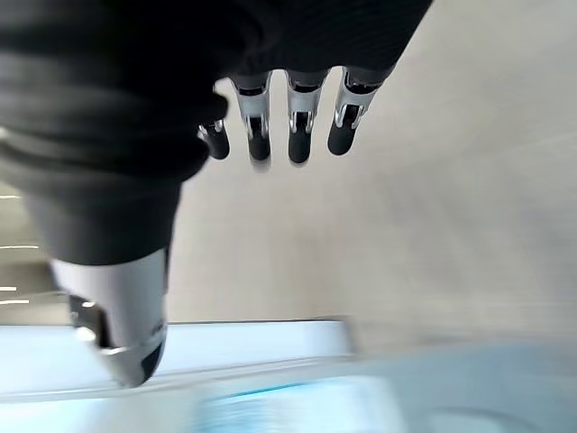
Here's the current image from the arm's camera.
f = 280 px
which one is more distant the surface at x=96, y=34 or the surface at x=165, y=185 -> The surface at x=165, y=185.
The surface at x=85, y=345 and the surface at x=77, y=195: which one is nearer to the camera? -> The surface at x=77, y=195.
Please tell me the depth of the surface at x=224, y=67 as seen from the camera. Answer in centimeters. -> 6.1 cm.
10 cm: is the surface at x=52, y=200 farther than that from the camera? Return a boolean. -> False
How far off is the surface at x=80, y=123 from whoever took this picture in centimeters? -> 5.7 cm.
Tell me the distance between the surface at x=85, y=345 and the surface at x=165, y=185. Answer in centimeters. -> 30.9 cm.
